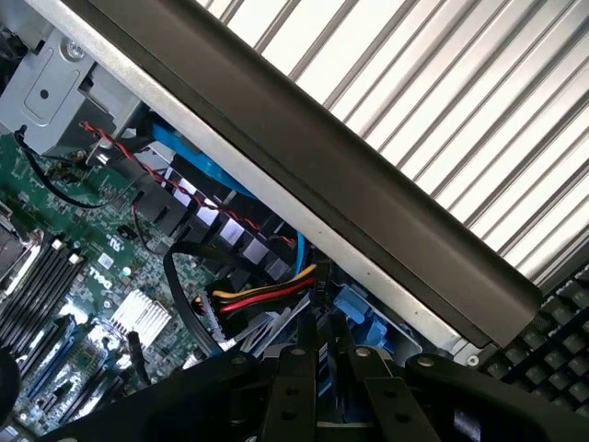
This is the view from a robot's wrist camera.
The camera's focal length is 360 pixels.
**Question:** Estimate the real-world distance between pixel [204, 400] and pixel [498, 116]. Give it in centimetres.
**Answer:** Roughly 32.5 cm

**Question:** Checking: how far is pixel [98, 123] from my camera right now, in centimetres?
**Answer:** Roughly 26.4 cm

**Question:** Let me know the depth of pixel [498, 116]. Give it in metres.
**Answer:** Roughly 0.308 m

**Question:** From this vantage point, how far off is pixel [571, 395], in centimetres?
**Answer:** Roughly 29.5 cm

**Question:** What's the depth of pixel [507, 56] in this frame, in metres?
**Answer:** Roughly 0.300 m

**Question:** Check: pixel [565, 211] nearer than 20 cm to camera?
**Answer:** No

